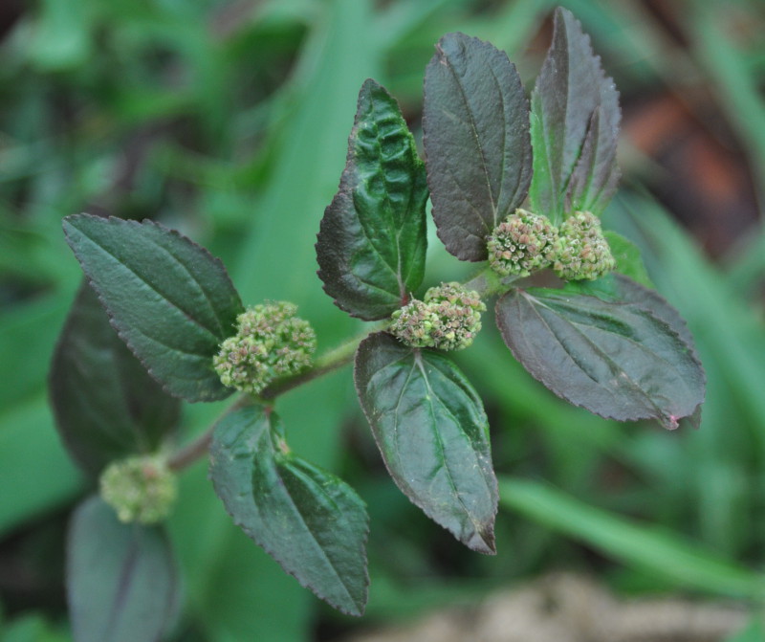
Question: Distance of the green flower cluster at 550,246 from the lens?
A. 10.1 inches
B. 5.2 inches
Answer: B

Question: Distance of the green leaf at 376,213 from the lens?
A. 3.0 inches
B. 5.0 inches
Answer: B

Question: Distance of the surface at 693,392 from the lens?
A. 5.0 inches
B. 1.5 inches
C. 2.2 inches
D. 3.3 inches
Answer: A

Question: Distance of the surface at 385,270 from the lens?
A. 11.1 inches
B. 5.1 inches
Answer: B

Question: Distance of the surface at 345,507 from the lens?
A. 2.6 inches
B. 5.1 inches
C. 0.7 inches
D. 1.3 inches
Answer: B

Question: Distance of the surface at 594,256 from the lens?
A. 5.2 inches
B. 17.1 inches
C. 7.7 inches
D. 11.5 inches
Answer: A

